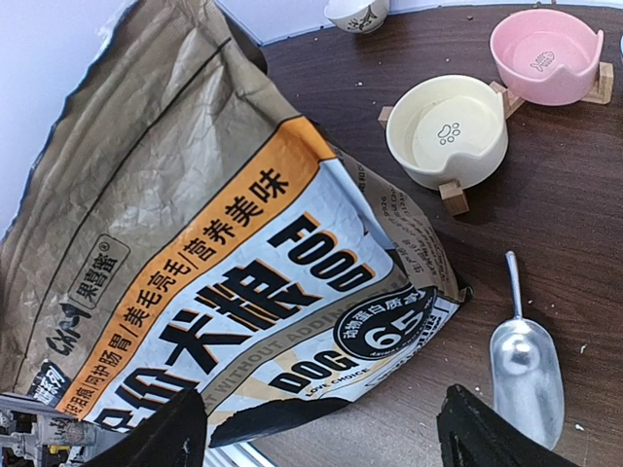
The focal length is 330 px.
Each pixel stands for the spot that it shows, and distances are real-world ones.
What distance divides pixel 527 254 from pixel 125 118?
313 mm

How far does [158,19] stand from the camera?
2.48 inches

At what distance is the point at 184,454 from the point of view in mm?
77

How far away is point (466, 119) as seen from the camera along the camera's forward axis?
1.034 feet

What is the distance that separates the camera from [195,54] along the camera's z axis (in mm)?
73

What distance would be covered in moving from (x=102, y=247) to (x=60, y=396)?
11.5cm

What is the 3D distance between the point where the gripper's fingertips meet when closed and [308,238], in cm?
5.7

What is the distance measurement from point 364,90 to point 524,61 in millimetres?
235

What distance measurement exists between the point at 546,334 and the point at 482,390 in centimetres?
7.6

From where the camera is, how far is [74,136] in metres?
0.071

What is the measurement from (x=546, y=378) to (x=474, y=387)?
0.067 metres

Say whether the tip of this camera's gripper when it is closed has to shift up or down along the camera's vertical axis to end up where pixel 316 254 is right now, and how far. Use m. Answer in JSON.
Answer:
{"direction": "up", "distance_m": 0.046}

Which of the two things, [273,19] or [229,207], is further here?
[273,19]

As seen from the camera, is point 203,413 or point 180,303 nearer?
point 203,413

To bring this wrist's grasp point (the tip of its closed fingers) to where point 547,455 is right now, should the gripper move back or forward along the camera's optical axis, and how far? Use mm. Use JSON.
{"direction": "back", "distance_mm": 45}

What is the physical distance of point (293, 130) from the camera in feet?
0.314

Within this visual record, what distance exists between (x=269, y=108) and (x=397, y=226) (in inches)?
4.07

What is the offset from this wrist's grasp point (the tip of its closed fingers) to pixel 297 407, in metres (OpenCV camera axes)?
(-0.015, 0.073, 0.124)

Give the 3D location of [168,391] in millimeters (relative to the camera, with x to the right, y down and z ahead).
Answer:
(-82, 89, 157)

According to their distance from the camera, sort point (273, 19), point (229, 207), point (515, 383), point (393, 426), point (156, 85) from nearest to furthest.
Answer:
point (156, 85)
point (229, 207)
point (515, 383)
point (393, 426)
point (273, 19)

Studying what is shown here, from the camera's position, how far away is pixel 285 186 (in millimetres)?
102

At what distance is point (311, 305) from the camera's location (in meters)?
0.142

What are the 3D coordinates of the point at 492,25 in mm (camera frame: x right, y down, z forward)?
(252, -295, 364)

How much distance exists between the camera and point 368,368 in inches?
7.61

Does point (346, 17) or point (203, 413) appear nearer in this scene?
point (203, 413)

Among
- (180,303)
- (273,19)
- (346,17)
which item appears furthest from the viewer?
(273,19)

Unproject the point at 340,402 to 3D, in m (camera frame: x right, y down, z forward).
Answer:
(0.018, 0.132, 0.232)
